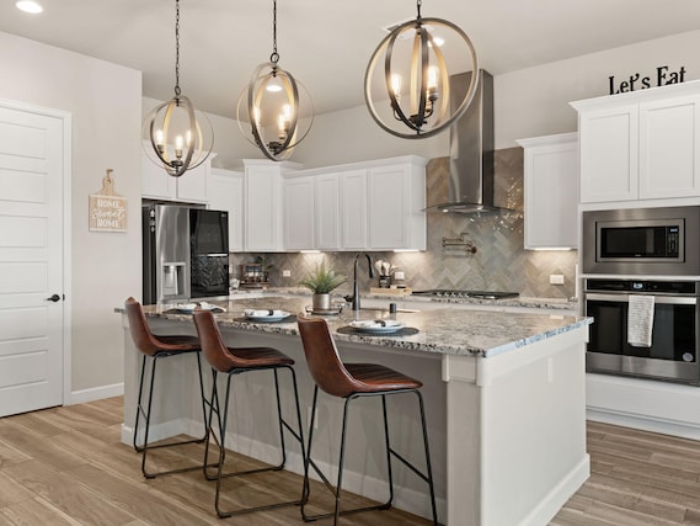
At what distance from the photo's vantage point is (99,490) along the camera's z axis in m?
2.98

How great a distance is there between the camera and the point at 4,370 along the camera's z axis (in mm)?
4340

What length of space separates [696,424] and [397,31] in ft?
10.8

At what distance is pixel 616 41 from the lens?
4.63m

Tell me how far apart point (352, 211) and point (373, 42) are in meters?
1.94

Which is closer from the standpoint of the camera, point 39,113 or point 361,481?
point 361,481

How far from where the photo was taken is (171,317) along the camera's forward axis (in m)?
3.40

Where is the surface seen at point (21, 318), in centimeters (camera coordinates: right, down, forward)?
(-260, 44, 443)

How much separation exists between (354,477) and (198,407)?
1.40 metres

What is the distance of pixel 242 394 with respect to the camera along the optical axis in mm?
3492

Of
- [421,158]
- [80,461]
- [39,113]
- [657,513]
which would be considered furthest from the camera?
[421,158]

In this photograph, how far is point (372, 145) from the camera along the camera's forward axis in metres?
6.40

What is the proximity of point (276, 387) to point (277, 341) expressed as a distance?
26cm

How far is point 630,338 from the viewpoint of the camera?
13.5 feet

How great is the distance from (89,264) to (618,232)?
4275mm

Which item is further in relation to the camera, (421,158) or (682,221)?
(421,158)

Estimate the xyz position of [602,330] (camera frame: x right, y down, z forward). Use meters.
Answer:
(1.89, 0.51, 4.30)

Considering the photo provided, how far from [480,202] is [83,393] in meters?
3.86

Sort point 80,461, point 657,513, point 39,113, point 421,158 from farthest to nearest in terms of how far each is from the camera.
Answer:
1. point 421,158
2. point 39,113
3. point 80,461
4. point 657,513

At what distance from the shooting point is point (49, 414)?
444 cm

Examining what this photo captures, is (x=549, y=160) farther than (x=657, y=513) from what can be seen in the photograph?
Yes

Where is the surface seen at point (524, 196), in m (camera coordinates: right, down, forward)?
(1.51, -0.57, 4.95)

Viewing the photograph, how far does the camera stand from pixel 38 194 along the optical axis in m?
4.50
